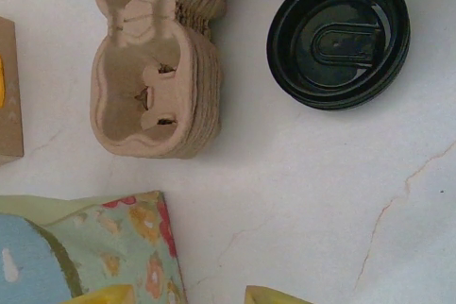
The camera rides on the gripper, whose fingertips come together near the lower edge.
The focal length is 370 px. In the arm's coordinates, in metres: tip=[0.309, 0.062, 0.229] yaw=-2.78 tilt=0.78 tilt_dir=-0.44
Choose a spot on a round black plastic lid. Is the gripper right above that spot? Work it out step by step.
Round black plastic lid: at (340, 32)
Where the gripper would land: (352, 232)
Gap right in the picture ≈ 0.000 m
Gap up in the picture ≈ 0.141 m
Picture right, in the arm's axes = (cos(yaw), sin(yaw)) = (cos(-2.78), sin(-2.78)) = (-0.935, -0.354)
Picture up, in the arm's axes = (-sin(yaw), cos(yaw)) = (0.354, -0.935)
Move = gap right · picture right + gap up · picture up = 0.000 · (-0.935, -0.354) + 0.141 · (0.354, -0.935) = (0.050, -0.132) m
Goal = tip + move = (0.309, 0.062) + (0.050, -0.132) = (0.359, -0.070) m
Length of the move = √(0.050² + (-0.132)²) = 0.141 m
Lined up (within 0.02 m)? 0.141 ≥ 0.02, so no
